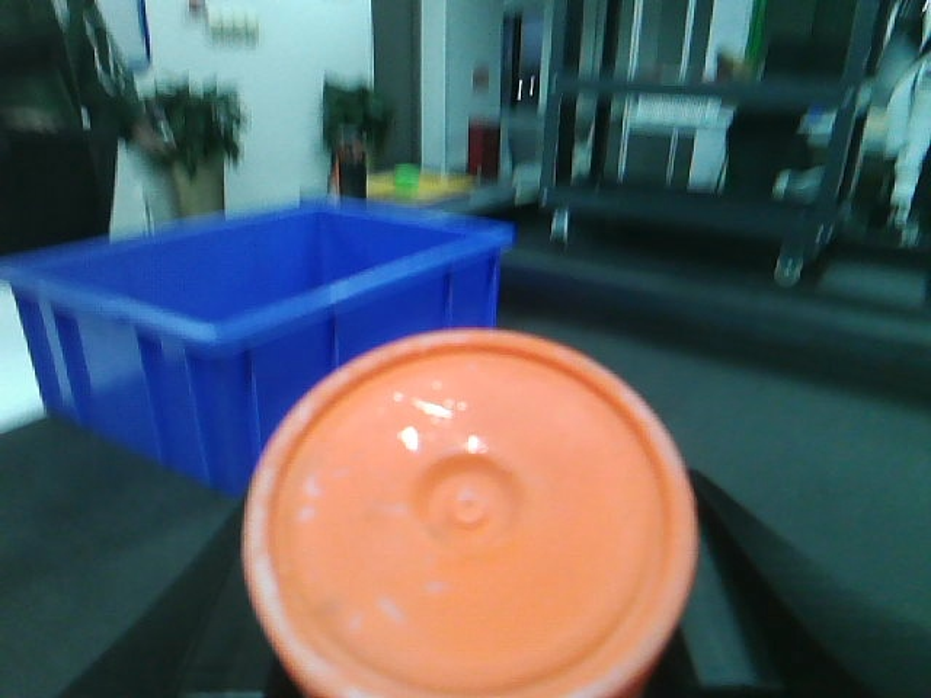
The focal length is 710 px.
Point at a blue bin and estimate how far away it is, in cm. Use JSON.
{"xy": [176, 341], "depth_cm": 56.8}
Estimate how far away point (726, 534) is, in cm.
10.2
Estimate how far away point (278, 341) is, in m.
0.610
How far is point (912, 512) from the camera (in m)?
0.643
